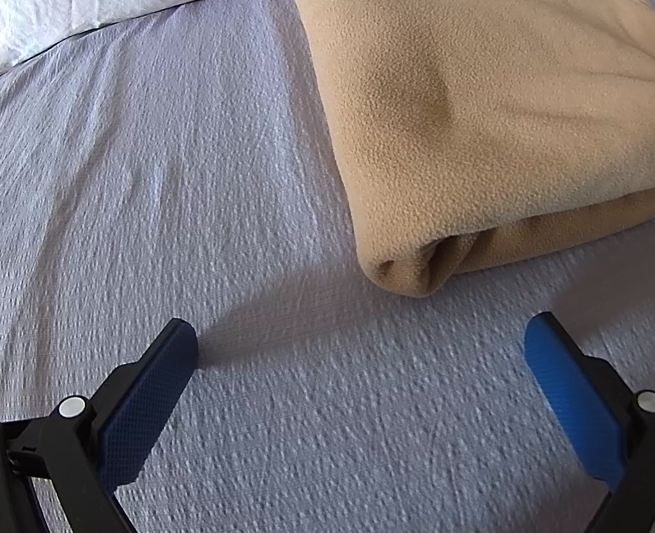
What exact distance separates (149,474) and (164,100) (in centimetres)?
17.3

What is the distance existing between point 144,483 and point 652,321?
7.16 inches

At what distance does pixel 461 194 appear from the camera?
9.5cm

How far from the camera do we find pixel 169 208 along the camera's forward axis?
148 millimetres

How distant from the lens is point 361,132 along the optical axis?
0.351 ft

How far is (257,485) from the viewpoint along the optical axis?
0.333 ft

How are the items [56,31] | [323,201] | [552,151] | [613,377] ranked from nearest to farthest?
[613,377]
[552,151]
[323,201]
[56,31]

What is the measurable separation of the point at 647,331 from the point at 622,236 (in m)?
0.04

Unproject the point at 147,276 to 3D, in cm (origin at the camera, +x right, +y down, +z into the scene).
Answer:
(-6.6, 0.5, 13.5)

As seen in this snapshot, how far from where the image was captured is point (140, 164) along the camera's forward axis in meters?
0.16

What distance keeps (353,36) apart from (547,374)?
122mm

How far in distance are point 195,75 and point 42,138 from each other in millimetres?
103

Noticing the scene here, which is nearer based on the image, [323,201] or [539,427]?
[539,427]

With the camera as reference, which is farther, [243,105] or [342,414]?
[243,105]

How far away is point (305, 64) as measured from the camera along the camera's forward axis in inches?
7.25

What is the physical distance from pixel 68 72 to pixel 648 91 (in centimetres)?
33.1

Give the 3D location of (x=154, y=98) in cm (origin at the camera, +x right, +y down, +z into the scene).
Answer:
(-9.5, -8.6, 18.4)

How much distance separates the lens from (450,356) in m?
0.12

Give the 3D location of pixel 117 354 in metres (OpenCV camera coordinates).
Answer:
(-0.073, 0.033, 0.122)

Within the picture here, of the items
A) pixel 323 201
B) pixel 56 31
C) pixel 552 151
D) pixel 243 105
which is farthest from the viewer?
pixel 56 31

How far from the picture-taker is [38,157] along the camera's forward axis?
0.567 feet

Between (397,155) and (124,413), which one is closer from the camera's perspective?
(124,413)

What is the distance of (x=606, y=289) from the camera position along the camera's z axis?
0.12 meters
